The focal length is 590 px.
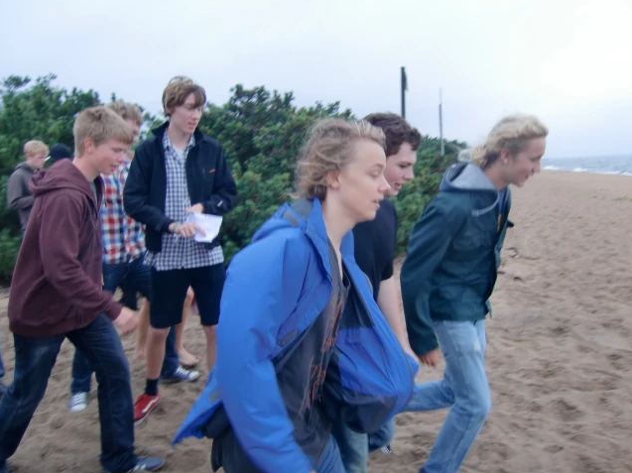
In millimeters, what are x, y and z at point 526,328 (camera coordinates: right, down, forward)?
(2136, 937, 5888)

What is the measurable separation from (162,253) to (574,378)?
3.32 metres

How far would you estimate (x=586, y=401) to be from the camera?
4.21m

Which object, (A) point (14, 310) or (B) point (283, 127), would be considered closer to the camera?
(A) point (14, 310)

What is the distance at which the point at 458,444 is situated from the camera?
2.98 meters

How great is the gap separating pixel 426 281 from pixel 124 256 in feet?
8.25

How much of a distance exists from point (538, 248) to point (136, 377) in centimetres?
707

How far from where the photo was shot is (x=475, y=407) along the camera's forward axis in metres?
2.89

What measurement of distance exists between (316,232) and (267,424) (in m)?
0.56

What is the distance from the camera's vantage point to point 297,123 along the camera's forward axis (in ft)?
27.2

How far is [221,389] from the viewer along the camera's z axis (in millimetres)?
1593

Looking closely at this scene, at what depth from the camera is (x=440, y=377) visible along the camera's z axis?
4720 millimetres

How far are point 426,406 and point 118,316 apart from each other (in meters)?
1.72

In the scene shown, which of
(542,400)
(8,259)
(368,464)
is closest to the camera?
(368,464)

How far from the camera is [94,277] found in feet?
10.2

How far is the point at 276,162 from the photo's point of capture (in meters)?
8.24

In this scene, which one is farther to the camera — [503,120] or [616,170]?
[616,170]

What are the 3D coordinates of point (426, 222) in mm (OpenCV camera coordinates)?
(531, -67, 2817)

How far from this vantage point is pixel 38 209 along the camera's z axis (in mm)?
2885

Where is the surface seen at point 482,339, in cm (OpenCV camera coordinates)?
(89, 55, 310)

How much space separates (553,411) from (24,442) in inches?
140

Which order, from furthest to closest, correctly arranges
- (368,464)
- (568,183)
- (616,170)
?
(616,170) > (568,183) > (368,464)

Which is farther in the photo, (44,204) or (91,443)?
(91,443)
